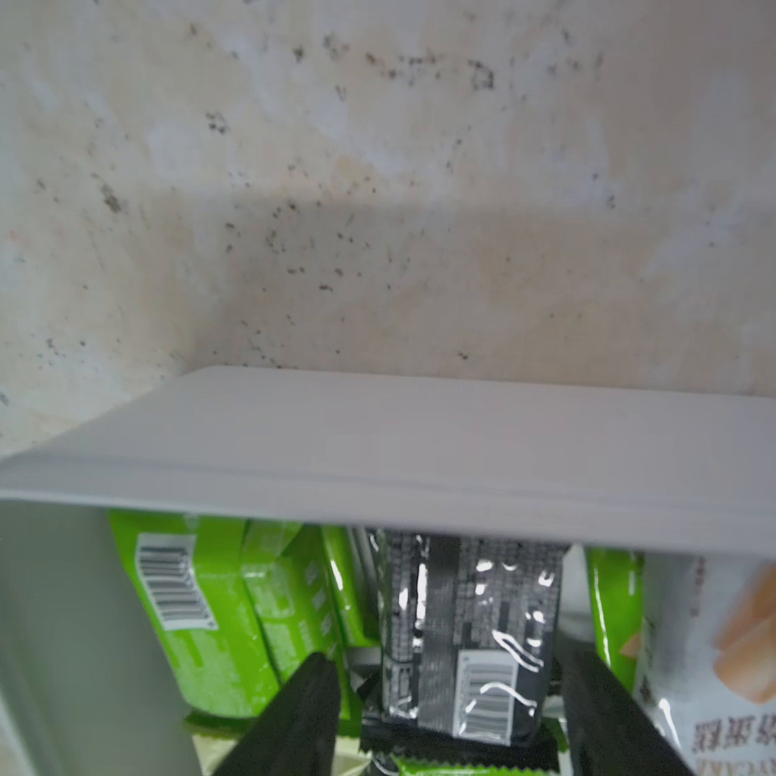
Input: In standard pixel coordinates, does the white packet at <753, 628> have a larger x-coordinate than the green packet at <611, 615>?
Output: yes
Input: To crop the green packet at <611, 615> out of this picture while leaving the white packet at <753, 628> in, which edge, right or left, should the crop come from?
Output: left
